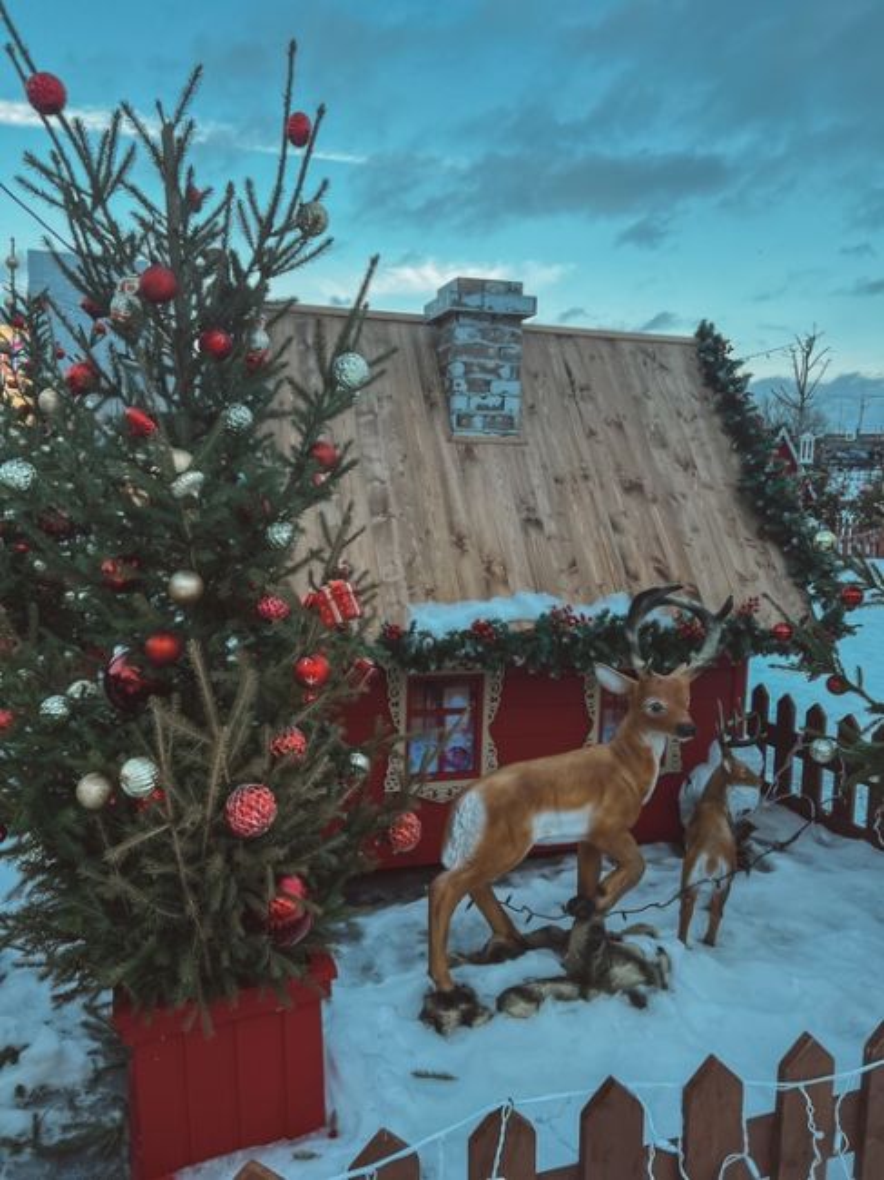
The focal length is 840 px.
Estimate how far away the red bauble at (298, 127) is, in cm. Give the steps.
Opposite edges: (298, 111), (298, 148)
True size ≈ 16.8 cm
Apparent size = 148 - 111 = 37 px
Depth = focal length × true size / apparent size = 840 × 16.8 / 37 = 381.4 cm
